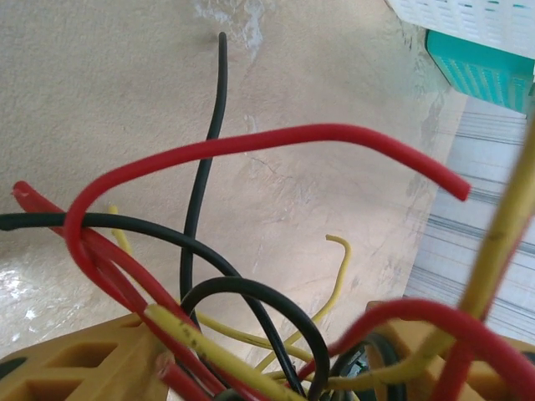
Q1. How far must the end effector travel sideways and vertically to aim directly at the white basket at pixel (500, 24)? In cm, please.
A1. 13.2 to the right, then 8.0 up

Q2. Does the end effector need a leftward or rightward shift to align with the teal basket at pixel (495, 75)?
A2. right

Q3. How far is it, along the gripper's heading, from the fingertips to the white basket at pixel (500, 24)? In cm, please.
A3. 13.9

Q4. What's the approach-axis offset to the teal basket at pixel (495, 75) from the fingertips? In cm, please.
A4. 25.2

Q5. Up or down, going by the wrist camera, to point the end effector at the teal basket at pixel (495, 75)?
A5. up

